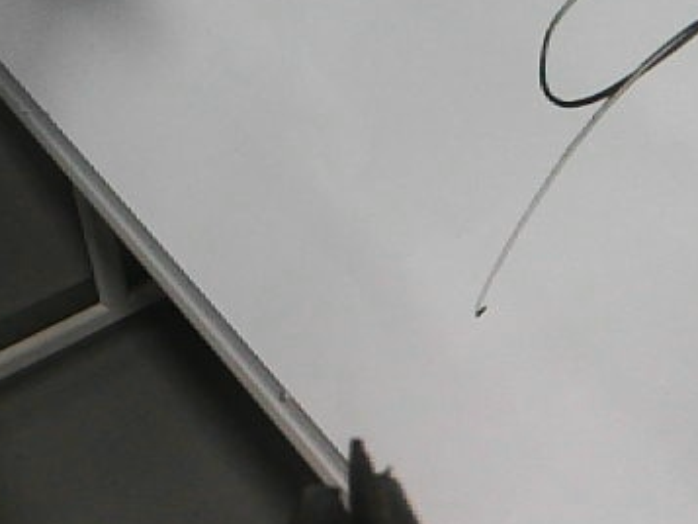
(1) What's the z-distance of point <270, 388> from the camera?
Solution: 48.9cm.
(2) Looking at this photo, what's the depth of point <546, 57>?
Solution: 38.4cm.
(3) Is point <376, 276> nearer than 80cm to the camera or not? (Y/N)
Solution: Y.
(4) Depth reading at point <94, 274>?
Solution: 130.9cm.
